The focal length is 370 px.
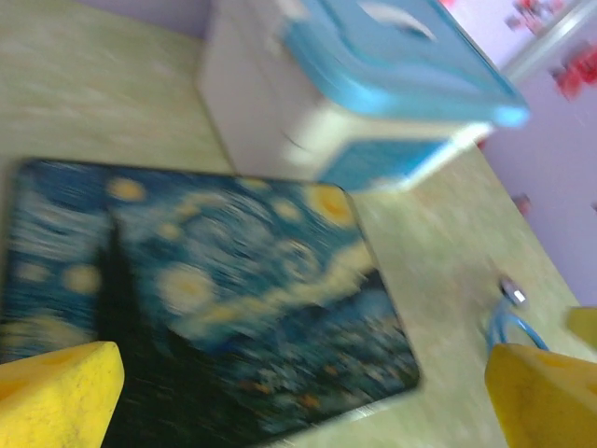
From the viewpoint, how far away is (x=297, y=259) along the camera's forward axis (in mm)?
263

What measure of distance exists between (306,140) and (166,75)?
23.5 centimetres

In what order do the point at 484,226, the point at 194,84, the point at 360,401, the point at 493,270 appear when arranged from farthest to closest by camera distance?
1. the point at 484,226
2. the point at 493,270
3. the point at 194,84
4. the point at 360,401

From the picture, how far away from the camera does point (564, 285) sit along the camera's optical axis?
63.3cm

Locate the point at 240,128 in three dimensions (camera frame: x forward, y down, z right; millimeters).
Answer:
(370, -96, -59)

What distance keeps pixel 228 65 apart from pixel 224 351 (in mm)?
279

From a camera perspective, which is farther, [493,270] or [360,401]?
[493,270]

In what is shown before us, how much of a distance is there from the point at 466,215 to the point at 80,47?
1.898 ft

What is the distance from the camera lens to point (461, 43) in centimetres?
44.8

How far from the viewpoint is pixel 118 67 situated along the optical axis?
0.401 metres

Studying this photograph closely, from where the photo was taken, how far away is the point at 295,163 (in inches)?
12.92

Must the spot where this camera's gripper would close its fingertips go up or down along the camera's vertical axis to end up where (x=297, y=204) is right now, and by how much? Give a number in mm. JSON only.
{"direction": "up", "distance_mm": 45}

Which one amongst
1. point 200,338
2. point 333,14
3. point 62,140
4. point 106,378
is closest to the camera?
point 106,378

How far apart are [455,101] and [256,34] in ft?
0.597

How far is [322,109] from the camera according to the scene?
26.5 cm

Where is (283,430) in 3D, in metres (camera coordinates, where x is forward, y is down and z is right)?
(0.195, 0.111, -0.008)

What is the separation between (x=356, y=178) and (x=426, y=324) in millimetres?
184

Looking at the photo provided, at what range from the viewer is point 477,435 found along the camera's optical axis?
364mm

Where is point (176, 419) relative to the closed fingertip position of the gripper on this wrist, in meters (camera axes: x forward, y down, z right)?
(0.079, 0.064, -0.059)

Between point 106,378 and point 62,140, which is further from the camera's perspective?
point 62,140

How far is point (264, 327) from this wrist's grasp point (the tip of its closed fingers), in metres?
0.133

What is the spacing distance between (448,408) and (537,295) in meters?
0.311

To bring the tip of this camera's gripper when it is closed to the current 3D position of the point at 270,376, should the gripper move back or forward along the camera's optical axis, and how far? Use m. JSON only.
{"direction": "forward", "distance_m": 0.112}

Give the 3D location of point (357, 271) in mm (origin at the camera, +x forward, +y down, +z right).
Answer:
(285, 37, 46)

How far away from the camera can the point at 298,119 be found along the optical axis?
0.943ft

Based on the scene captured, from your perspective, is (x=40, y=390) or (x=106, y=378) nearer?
(x=40, y=390)

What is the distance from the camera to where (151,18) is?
0.473m
